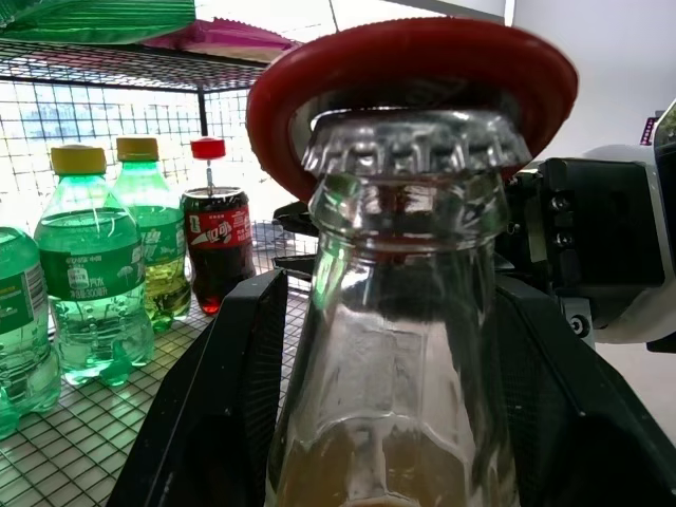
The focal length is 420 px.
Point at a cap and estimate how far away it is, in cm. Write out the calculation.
Location: (71, 158)
Opposite edges: (78, 145), (78, 174)
Apparent span = 174 - 145 = 29 px
Actual span ≈ 1.9 cm
Distance from the camera = focal length * actual span / apparent span = 420 * 1.9 / 29 = 27.5 cm
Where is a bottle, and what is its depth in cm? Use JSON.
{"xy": [88, 237], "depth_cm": 25.9}
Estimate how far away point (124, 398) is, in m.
0.281
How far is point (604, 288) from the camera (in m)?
0.122
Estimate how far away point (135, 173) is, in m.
0.328
